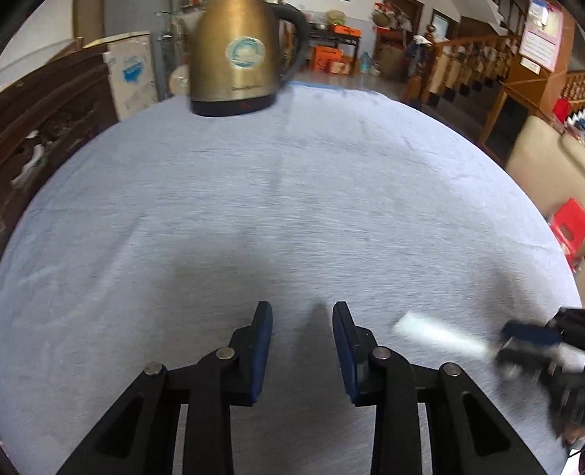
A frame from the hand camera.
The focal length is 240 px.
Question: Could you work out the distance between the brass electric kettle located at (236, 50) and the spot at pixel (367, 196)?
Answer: 26.9 cm

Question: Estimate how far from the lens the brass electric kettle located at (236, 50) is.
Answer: 25.1 cm

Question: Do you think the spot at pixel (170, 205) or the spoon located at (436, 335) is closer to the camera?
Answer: the spoon located at (436, 335)

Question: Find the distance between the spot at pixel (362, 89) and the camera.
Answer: 259.4 cm

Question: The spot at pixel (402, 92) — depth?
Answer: 287.6 cm

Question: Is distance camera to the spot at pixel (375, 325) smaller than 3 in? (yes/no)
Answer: no

